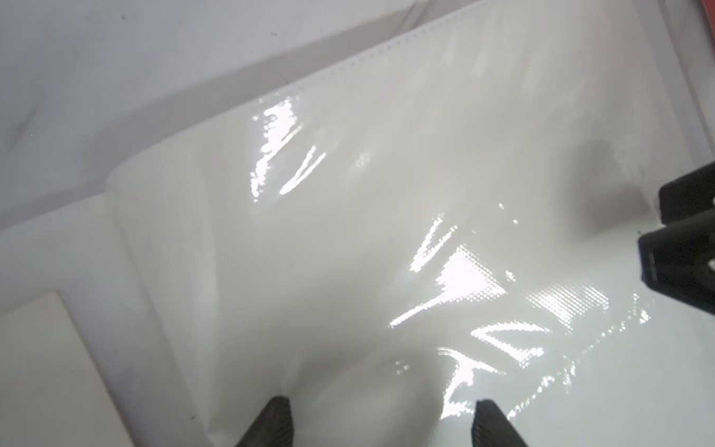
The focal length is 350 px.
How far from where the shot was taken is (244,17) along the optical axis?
11.7 cm

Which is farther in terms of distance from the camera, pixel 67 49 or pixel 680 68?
pixel 680 68

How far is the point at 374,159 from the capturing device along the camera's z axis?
0.109 meters

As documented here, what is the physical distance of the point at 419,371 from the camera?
115 millimetres

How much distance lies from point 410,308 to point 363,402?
0.031 meters

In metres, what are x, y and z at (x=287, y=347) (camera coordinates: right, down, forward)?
(-0.021, 0.035, 0.109)

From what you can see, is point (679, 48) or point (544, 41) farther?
point (679, 48)

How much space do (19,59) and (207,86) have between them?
4.8 cm

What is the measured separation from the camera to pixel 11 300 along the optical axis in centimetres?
9.9

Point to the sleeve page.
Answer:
(382, 220)

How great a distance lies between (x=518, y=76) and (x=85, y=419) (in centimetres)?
16.1

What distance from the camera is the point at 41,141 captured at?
0.109m

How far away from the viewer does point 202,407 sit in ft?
0.348

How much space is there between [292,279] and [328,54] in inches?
2.74

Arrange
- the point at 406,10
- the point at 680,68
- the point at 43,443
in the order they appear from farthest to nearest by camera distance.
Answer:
the point at 680,68, the point at 406,10, the point at 43,443

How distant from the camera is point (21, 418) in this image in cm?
9.8

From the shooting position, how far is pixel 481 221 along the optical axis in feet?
0.365

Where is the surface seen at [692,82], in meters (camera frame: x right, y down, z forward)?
(0.153, -0.060, 0.146)
